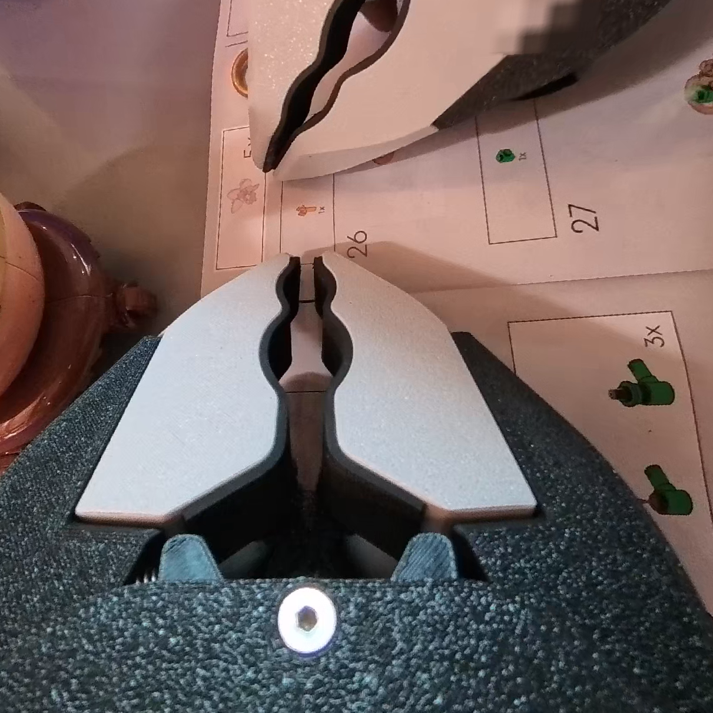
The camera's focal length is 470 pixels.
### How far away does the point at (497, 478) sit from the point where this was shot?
About 7.4 cm.

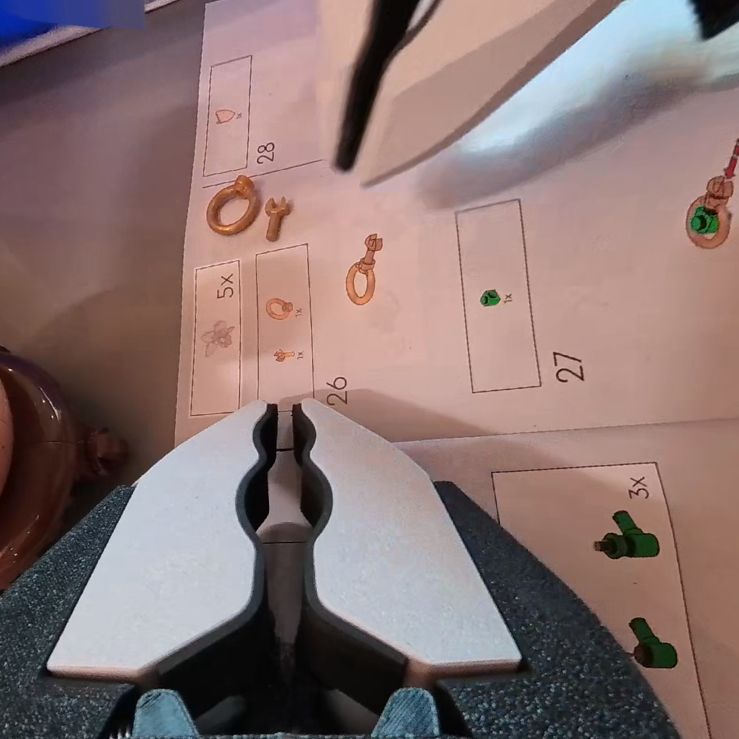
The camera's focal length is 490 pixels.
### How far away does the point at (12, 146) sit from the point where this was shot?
About 20.7 cm.

